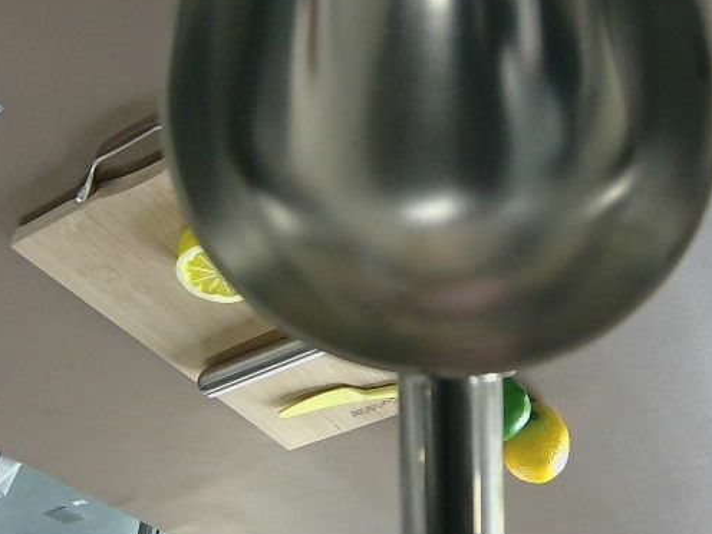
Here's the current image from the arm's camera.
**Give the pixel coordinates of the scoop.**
(439, 128)

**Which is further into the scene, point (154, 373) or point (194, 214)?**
point (154, 373)

